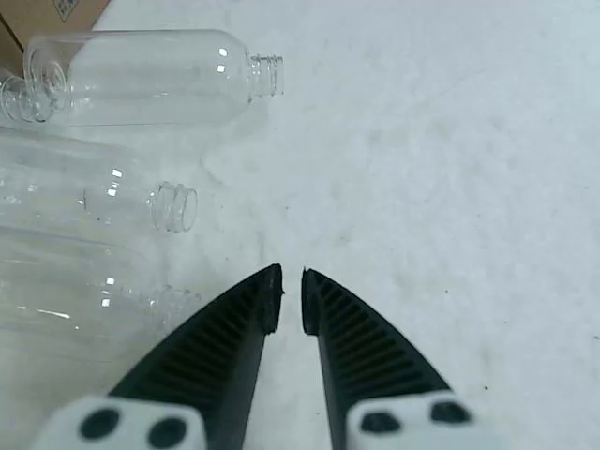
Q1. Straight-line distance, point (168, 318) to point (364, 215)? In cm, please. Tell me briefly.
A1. A straight line from point (168, 318) to point (364, 215) would be 9.6 centimetres long.

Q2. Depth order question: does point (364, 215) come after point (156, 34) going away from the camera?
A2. nope

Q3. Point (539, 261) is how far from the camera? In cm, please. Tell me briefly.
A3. Relative to the camera, point (539, 261) sits at a depth of 19.0 centimetres.

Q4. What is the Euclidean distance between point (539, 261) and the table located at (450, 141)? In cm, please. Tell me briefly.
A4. The actual distance between point (539, 261) and the table located at (450, 141) is close to 7.3 centimetres.

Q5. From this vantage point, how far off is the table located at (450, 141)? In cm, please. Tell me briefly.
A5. From where the picture was taken, the table located at (450, 141) is about 22.0 centimetres away.

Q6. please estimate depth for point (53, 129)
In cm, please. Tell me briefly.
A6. The distance between the lens and point (53, 129) is 20.9 centimetres.

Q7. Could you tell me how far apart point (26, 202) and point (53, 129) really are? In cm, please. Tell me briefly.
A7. The estimated distance from point (53, 129) to point (26, 202) is 4.2 centimetres.

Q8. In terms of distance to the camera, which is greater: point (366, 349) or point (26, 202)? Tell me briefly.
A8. Between point (366, 349) and point (26, 202), the object deeper in the scene is point (26, 202).

